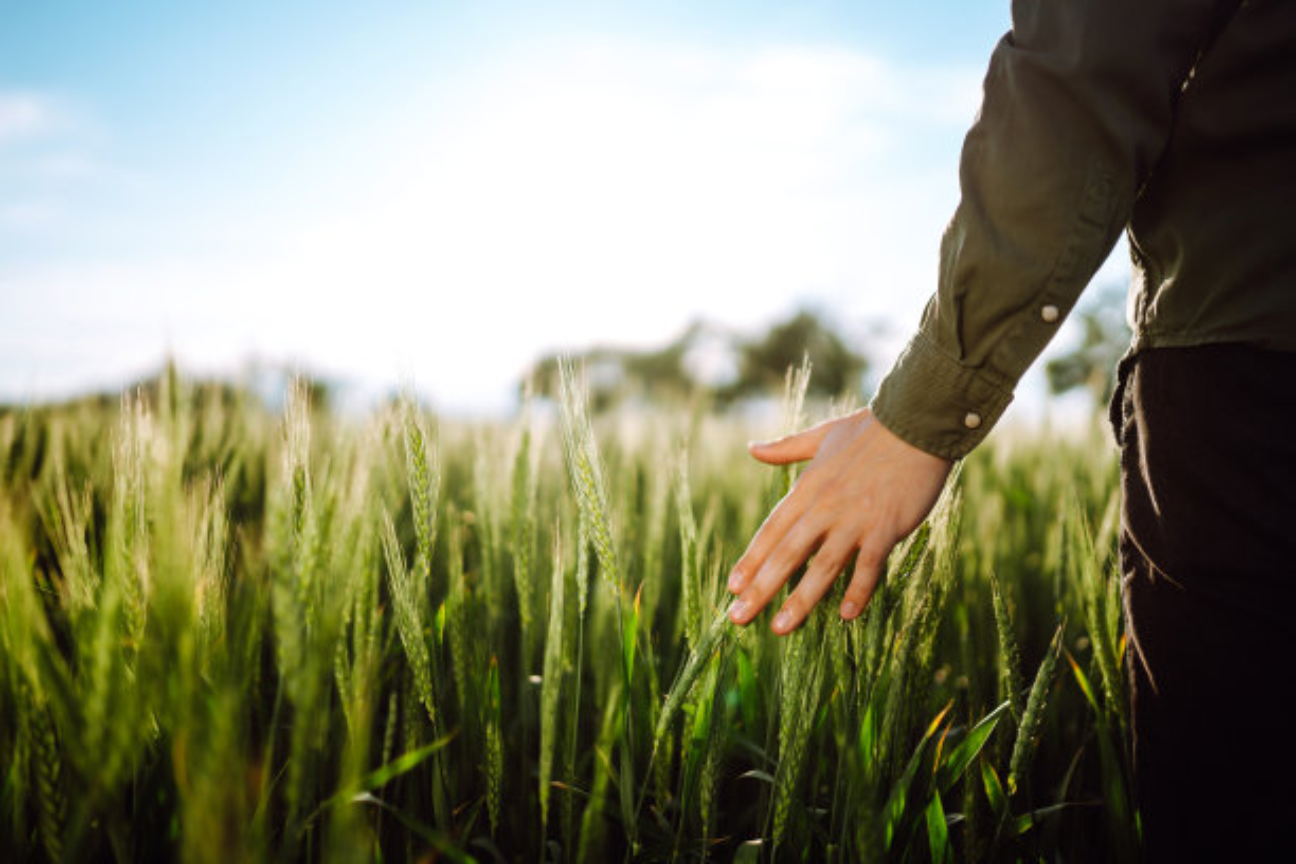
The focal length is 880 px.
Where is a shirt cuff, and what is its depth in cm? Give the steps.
Pixel: (939, 401)
Opposite edges: (884, 380), (996, 422)
Span in the image = √((996 − 884)² + (422 − 380)²) = 120 px
Physical span ≈ 8.7 cm
Distance = focal length × physical span ÷ span in the image = 880 × 8.7 ÷ 120 = 63.8 cm
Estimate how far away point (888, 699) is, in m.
0.684
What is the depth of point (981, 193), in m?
0.601
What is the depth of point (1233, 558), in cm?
56.2
